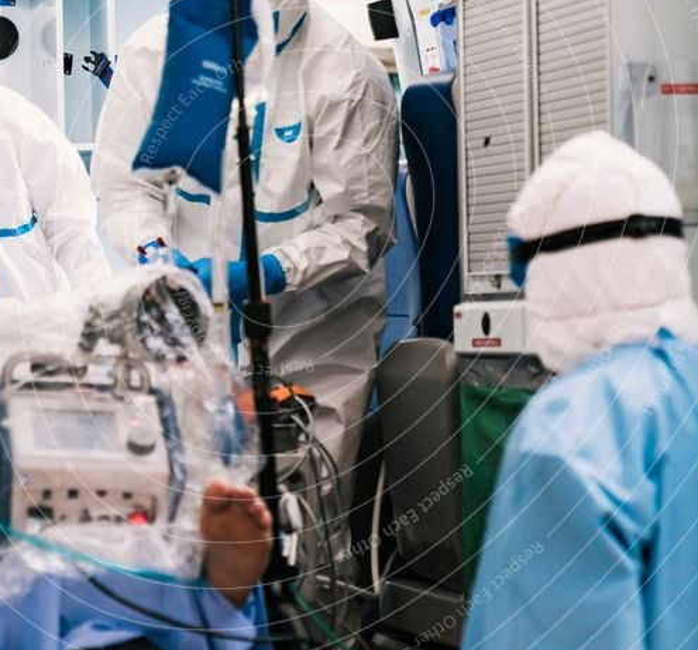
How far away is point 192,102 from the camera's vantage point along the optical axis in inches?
120

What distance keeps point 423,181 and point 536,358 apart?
745mm

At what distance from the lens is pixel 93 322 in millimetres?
2646

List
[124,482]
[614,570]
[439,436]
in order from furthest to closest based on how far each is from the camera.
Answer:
1. [439,436]
2. [124,482]
3. [614,570]

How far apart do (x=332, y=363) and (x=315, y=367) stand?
0.05 meters

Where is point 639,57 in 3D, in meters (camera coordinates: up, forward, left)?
(0.52, 2.86, -0.56)

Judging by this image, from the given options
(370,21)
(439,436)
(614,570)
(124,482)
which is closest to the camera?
(614,570)

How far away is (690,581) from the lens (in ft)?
7.29

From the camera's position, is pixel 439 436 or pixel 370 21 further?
pixel 370 21

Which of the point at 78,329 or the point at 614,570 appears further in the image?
the point at 78,329

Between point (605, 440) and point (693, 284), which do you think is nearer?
point (605, 440)

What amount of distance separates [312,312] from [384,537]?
0.56 meters

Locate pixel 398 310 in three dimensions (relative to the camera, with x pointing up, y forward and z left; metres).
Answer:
(0.04, 3.84, -0.13)

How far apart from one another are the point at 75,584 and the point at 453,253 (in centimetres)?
144

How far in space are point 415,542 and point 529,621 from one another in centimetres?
112

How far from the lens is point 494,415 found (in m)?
3.12

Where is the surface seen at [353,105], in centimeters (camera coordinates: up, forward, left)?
(51, 341, -1)

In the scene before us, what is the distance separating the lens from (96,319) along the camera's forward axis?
8.68 ft

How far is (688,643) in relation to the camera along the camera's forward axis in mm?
2322

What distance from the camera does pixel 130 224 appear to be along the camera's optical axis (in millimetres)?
3215

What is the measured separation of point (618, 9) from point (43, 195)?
1.63 m

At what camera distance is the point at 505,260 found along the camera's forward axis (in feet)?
10.3

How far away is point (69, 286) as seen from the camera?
358 cm
